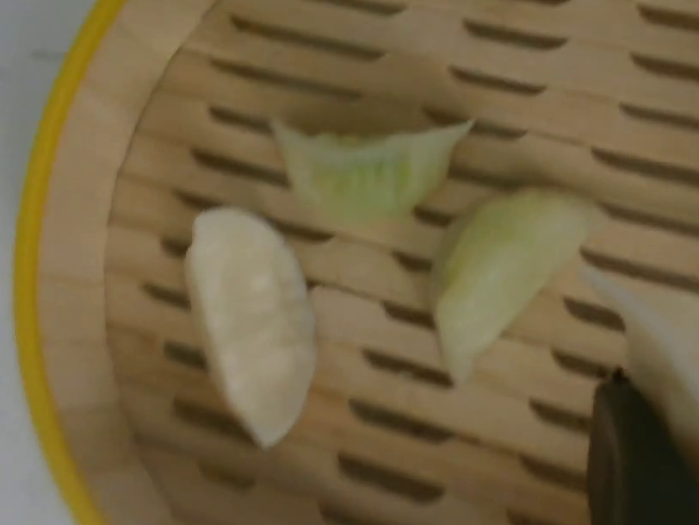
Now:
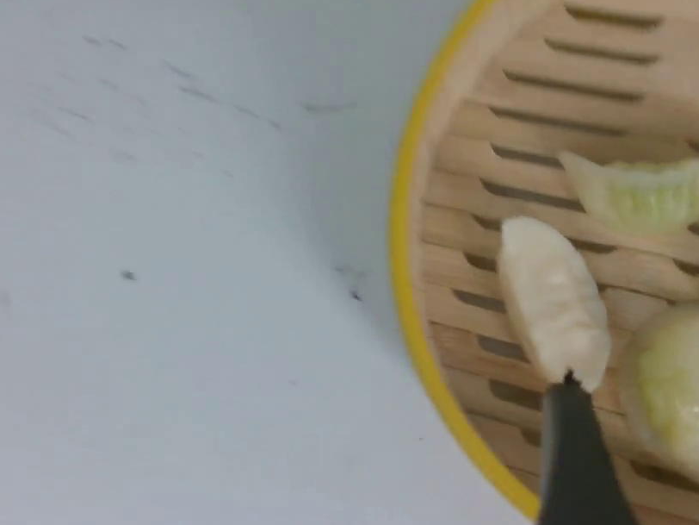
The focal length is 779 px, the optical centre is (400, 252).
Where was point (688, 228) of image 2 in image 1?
[411, 213]
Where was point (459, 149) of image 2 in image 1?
[169, 109]
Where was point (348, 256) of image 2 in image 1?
hidden
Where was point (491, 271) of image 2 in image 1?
[194, 257]
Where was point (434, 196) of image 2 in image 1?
[133, 165]
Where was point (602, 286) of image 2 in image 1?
[311, 285]
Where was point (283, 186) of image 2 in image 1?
[2, 145]
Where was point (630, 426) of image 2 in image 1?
[328, 453]
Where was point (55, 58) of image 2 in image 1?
out of view
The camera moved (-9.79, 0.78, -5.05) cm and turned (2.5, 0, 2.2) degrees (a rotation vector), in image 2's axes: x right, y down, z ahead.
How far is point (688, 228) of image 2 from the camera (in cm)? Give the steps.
In image 1: (411, 213)
Lens distortion: small
Without the rotation = (411, 213) rotated by (-2.5, 0, -2.2) degrees = (410, 247)
Disparity in x = 410 − 688 = -278 px
Pixels from centre = 410 − 400 = 10 px
Depth = (focal length × move right − pixels from centre × move ahead) ÷ disparity = (779 × (-9.79) − 10 × (-5.05)) ÷ (-278) = (-7626.41 − (-50.5)) ÷ (-278) = -7575.91 ÷ (-278) = 27.3 cm
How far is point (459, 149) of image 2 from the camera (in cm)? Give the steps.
In image 1: (169, 109)
Lens distortion: small
Without the rotation = (169, 109) rotated by (-2.5, 0, -2.2) degrees = (166, 153)
Disparity in x = 166 − 459 = -293 px
Pixels from centre = 166 − 400 = -234 px
Depth = (focal length × move right − pixels from centre × move ahead) ÷ disparity = (779 × (-9.79) − (-234) × (-5.05)) ÷ (-293) = (-7626.41 − 1181.7) ÷ (-293) = -8808.11 ÷ (-293) = 30.1 cm
